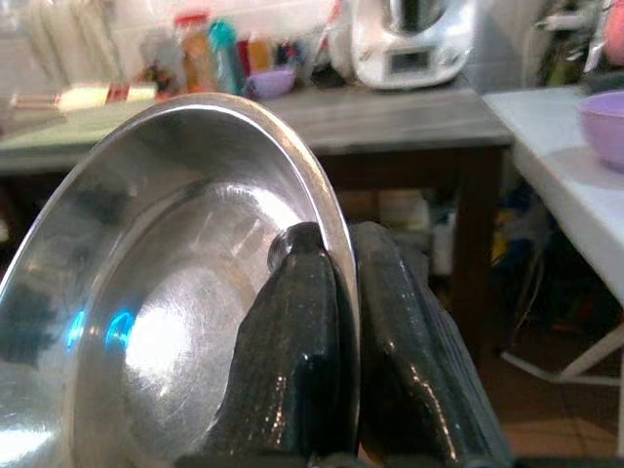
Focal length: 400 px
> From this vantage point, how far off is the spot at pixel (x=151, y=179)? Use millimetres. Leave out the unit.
161
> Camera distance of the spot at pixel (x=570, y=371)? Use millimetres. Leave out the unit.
774
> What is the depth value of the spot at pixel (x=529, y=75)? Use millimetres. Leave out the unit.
1114
